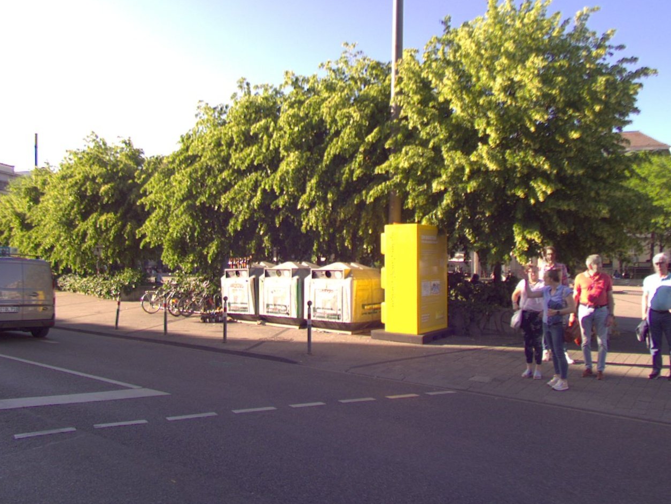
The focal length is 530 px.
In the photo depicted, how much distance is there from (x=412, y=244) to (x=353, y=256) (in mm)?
3030

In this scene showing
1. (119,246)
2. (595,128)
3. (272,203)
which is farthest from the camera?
(119,246)

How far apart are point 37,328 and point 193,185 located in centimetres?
745

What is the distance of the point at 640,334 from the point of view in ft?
28.1

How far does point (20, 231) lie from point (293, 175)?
28.8 metres

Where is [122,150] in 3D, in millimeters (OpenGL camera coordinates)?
(-10339, 4800, -25039)

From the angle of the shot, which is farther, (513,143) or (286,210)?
(286,210)

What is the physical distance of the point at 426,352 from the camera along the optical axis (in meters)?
10.6

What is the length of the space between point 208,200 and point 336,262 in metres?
4.41

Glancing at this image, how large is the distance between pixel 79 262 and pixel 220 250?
43.2 feet

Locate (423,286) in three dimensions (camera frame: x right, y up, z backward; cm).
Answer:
(182, -70, -1139)

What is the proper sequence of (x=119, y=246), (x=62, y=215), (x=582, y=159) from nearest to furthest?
1. (x=582, y=159)
2. (x=119, y=246)
3. (x=62, y=215)

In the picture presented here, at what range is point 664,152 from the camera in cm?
1192

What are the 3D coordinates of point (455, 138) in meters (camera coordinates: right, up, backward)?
(2.60, 2.40, -12.02)

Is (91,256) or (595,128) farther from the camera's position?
(91,256)

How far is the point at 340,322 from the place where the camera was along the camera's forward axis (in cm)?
1230

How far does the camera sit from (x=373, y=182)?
1370 centimetres

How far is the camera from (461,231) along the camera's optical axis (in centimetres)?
1172

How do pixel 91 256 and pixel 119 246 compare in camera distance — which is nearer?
pixel 119 246

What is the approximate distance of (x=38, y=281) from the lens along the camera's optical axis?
10.5m

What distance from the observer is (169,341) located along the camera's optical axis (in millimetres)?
11621

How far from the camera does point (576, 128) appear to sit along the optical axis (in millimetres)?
10507

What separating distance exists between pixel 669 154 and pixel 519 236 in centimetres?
350
